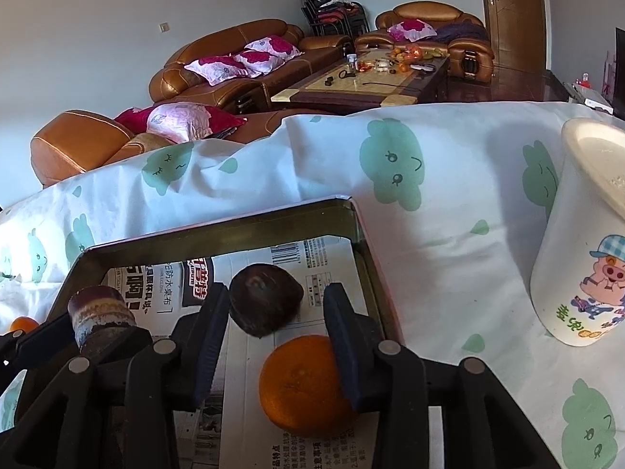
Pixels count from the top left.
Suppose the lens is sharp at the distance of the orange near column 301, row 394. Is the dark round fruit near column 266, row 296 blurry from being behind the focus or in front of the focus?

behind the focus

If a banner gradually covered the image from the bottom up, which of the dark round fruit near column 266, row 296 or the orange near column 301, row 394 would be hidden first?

the orange

